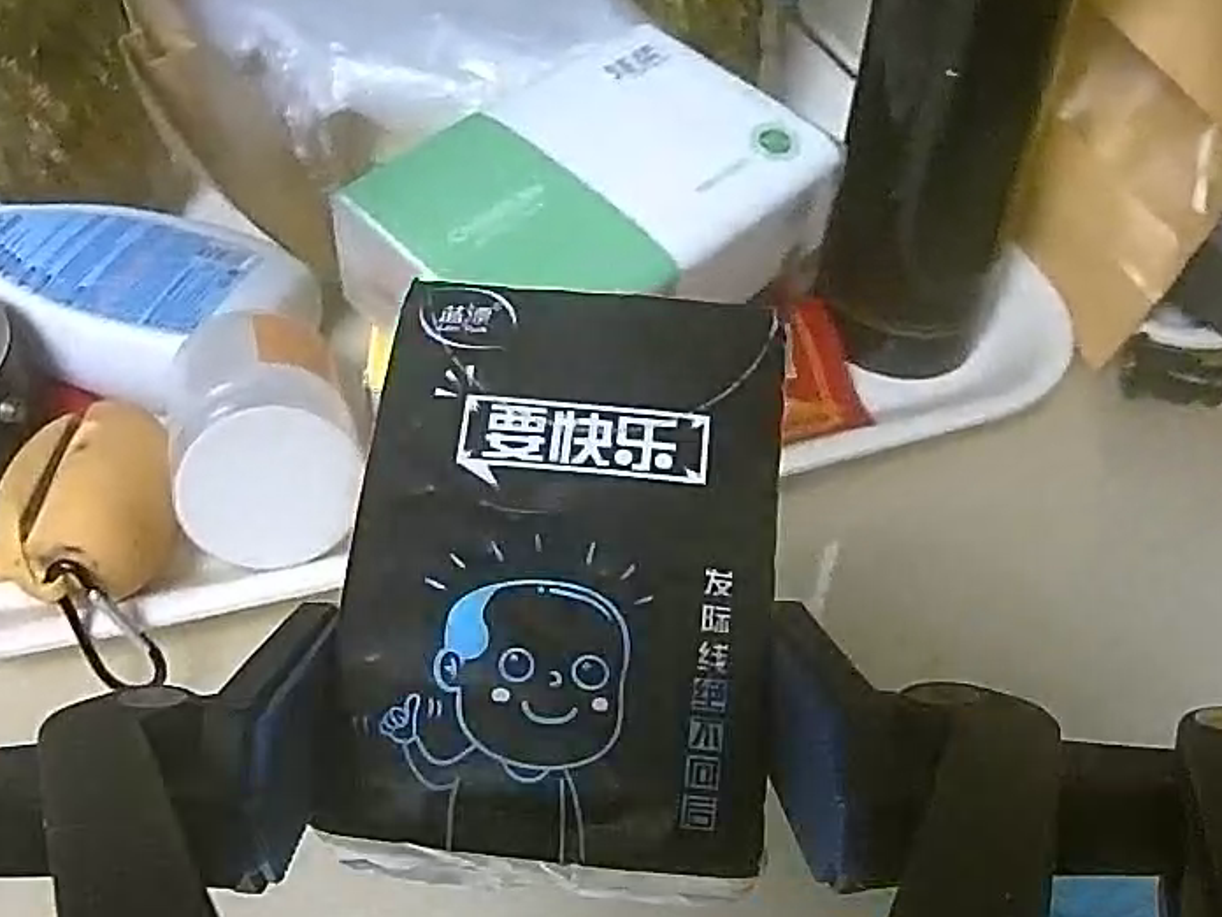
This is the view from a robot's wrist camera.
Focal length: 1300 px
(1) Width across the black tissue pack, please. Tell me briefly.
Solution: Best guess: 1.8 inches.
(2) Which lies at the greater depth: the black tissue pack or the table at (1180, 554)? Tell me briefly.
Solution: The more distant is the table.
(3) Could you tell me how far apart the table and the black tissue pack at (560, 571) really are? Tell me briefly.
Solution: Close to 13.2 inches.
